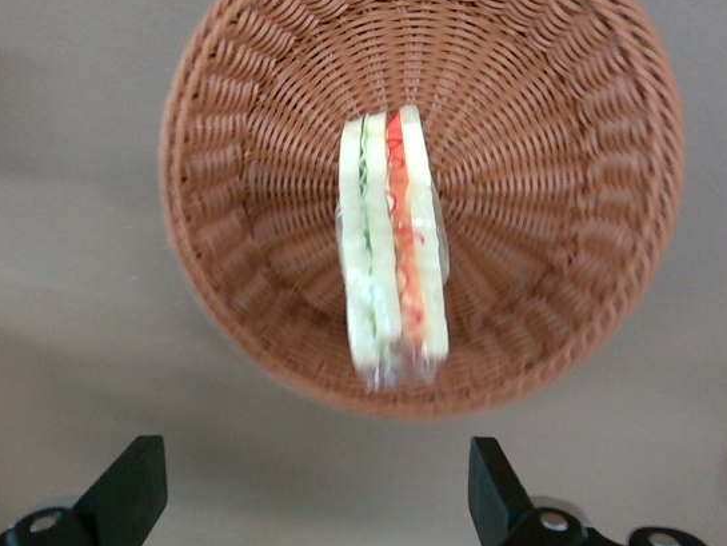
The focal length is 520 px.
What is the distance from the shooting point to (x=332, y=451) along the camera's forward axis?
42.1cm

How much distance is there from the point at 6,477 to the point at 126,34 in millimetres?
396

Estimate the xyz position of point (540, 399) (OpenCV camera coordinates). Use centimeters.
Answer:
(13.4, 9.6, 39.1)

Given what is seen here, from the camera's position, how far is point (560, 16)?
27.6 cm

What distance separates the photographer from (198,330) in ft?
1.291

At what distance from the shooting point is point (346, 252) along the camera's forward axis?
0.884 ft

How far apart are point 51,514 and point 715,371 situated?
417mm

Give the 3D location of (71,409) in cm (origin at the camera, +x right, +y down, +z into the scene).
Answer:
(-24.4, 11.4, 42.7)

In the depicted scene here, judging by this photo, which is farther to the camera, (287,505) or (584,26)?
(287,505)

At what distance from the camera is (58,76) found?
0.339 meters

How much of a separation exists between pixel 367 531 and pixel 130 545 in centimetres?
36.3

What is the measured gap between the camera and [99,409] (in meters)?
0.425

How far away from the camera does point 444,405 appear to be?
0.339m

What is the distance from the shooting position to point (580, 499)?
0.417 metres

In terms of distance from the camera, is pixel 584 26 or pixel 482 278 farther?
pixel 482 278

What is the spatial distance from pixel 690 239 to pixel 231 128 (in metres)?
0.308

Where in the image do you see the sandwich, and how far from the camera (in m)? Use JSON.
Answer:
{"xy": [390, 248], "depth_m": 0.260}

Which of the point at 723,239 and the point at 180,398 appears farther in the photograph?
the point at 180,398

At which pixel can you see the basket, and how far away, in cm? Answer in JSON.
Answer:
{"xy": [556, 151], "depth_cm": 32.0}
